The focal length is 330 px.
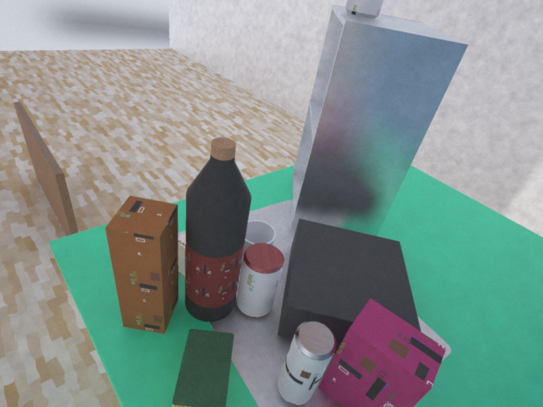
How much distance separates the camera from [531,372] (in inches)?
22.72

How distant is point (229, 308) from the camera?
55.7cm

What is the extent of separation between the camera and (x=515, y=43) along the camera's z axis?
1973mm

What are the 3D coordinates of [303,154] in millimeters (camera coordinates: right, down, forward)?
(91, -139, 933)

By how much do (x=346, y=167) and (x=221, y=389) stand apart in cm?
45.7

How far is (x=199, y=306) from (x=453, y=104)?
2424 millimetres

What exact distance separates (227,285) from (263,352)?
12.6 cm

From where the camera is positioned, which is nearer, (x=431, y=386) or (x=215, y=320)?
(x=431, y=386)

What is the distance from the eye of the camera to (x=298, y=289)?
53.3 centimetres

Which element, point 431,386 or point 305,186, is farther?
point 305,186

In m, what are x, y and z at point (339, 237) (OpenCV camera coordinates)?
(0.134, 0.067, 0.655)

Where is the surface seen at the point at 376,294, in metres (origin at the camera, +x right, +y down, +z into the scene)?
(0.175, 0.153, 0.552)

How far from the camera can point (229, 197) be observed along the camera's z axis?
41.5 centimetres

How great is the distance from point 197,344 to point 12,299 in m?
1.292

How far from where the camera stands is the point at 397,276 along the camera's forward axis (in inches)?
23.40

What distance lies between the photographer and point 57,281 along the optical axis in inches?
56.53

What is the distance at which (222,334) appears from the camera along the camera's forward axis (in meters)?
0.495

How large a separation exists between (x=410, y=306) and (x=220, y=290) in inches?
12.28

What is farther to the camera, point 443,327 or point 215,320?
point 443,327

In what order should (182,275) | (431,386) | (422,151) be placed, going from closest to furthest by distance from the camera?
(431,386)
(182,275)
(422,151)

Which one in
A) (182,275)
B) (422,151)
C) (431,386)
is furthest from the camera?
(422,151)

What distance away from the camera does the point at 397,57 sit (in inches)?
21.63

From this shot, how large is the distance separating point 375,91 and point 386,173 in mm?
174
